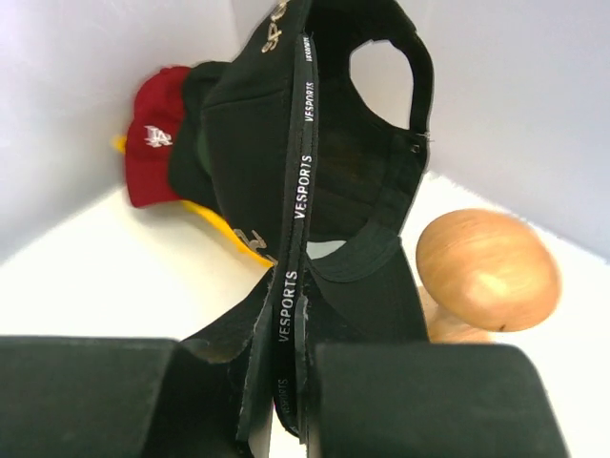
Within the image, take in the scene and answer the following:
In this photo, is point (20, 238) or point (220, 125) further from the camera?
point (20, 238)

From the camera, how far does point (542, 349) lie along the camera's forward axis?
491mm

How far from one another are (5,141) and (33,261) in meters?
0.185

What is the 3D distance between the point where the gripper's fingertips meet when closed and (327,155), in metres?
0.159

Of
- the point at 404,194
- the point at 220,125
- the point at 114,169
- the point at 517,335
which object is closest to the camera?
the point at 220,125

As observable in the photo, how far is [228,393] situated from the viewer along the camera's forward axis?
0.050m

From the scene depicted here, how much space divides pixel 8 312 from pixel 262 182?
0.566 m

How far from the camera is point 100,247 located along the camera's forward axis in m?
0.598

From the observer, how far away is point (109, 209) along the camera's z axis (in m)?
0.642

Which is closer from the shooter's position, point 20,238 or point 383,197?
point 383,197

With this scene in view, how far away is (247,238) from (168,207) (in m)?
0.483

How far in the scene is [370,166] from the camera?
29.0cm

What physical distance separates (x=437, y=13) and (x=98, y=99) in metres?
0.527

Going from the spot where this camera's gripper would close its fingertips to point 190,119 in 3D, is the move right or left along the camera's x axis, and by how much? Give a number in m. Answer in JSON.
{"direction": "left", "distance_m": 0.172}

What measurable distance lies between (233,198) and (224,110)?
4.5 cm

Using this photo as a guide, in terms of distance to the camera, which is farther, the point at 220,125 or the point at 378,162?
the point at 378,162

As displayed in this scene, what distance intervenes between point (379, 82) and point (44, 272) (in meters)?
0.622

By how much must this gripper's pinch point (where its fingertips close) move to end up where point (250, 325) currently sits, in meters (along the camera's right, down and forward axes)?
(-0.007, 0.005, -0.062)

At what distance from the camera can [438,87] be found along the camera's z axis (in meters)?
0.566

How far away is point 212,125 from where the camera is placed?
0.198 m

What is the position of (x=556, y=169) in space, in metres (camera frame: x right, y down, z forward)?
(0.358, -0.093, 0.527)

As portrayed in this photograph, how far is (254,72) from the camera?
0.172m

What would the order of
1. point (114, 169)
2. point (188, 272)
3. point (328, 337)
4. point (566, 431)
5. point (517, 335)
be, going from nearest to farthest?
point (328, 337) → point (566, 431) → point (517, 335) → point (188, 272) → point (114, 169)

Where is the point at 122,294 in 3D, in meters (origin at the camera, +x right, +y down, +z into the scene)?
(-0.271, 0.088, 0.549)

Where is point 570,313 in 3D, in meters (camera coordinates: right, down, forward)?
(0.373, 0.111, 0.519)

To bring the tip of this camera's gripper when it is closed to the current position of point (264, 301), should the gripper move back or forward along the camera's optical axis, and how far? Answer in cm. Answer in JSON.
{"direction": "back", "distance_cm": 4.4}

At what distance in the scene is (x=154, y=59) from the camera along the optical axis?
63.0 cm
